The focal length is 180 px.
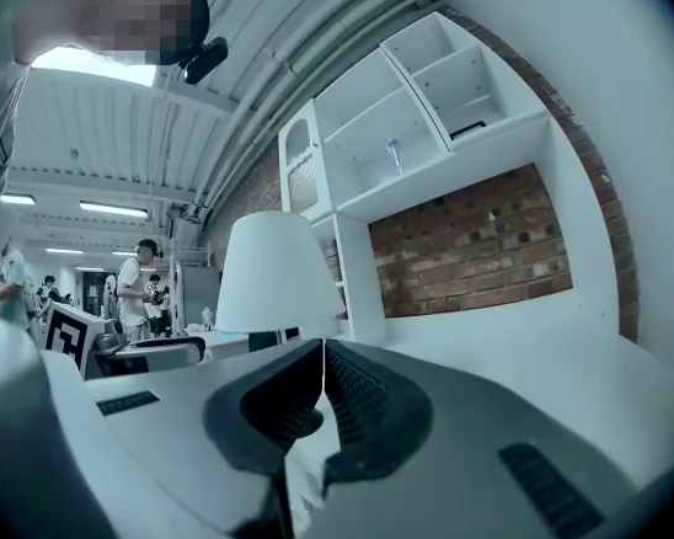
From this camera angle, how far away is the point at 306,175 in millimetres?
726

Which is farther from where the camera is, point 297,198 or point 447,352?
point 297,198

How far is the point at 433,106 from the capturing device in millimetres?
507

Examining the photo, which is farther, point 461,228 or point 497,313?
point 461,228

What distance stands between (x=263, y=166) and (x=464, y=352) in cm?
207.1

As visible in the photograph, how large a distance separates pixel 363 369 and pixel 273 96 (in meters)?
1.76

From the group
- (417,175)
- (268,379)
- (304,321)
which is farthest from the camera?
(417,175)

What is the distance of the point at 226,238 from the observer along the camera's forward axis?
228.7cm

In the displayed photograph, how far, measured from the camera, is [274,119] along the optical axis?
4.251ft

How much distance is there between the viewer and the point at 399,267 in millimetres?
806

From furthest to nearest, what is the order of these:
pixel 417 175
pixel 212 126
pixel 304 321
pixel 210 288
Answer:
1. pixel 210 288
2. pixel 212 126
3. pixel 417 175
4. pixel 304 321

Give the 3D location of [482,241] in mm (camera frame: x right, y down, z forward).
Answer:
(540, -91, 588)

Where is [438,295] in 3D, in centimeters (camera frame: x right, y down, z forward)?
(40.6, 11.1, 70.1)

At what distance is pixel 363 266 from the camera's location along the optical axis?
0.71m

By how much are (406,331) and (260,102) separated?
223.5 centimetres

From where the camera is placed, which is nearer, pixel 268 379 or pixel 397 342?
pixel 268 379

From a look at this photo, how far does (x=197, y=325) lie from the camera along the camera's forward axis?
4.876ft

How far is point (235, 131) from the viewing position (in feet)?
4.72

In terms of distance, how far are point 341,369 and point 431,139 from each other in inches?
33.77

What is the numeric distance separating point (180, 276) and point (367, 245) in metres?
2.41

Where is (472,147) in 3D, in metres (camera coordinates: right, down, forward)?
(0.347, -0.297, 0.350)

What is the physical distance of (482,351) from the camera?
1.432 ft

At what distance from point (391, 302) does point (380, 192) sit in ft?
1.62
